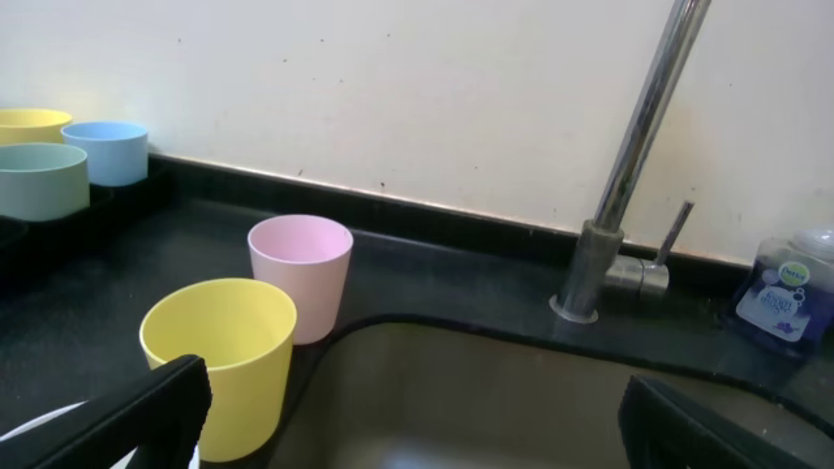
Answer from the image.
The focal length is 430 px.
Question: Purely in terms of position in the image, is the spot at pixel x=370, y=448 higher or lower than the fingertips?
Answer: Lower.

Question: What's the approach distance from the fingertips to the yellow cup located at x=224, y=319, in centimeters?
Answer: 13.6 centimeters.

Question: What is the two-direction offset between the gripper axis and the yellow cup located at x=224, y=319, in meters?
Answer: 0.121 meters left and 0.092 meters down.

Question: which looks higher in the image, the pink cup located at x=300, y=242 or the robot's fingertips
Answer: The pink cup located at x=300, y=242.

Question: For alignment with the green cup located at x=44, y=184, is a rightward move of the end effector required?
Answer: No.

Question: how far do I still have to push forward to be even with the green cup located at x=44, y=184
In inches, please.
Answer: 10.1 inches.

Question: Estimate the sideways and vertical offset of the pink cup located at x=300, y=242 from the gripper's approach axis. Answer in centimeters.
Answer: 9.9 centimeters left and 9.3 centimeters down.

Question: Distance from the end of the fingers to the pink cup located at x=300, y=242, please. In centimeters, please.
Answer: 27.3 centimeters.

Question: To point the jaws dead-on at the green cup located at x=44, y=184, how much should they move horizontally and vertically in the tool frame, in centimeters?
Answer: 31.3 centimeters left and 5.1 centimeters down.

